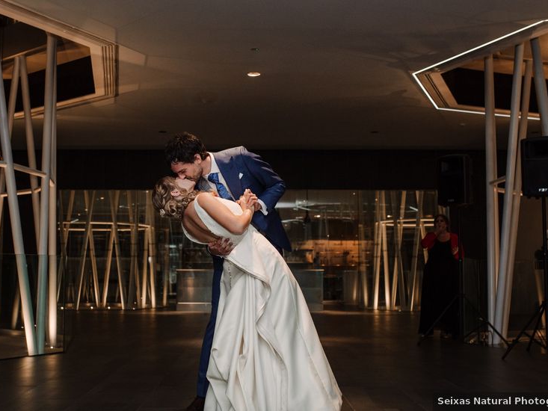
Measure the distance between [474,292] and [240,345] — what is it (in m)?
5.02

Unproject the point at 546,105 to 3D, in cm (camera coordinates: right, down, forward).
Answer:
(260, -95, 694)

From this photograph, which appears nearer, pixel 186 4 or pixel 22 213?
pixel 186 4

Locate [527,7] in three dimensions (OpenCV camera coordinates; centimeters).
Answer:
(207, -162, 593)

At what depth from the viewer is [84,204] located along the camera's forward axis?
13558 mm

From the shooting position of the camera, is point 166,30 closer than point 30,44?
Yes

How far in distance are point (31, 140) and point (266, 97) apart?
9.92ft

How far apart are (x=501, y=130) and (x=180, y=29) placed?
704cm

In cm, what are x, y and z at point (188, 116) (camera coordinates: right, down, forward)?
(-125, -129, 1034)

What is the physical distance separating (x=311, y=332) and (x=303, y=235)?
1047 cm

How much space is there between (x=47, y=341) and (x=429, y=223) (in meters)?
8.83

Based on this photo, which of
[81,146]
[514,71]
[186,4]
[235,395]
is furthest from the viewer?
[81,146]

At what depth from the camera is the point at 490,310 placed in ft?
24.7

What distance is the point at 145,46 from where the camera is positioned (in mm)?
7019

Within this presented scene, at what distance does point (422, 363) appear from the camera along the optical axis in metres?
6.08

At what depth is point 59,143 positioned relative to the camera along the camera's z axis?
12644 mm

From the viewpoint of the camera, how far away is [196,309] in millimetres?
13197

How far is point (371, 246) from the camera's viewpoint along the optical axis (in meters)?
13.9

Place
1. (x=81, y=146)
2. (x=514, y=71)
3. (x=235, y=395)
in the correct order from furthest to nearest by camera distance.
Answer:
(x=81, y=146) → (x=514, y=71) → (x=235, y=395)

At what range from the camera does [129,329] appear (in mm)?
9418

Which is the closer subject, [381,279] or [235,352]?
[235,352]

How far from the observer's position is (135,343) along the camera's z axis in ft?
25.1

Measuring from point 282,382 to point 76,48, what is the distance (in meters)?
5.88
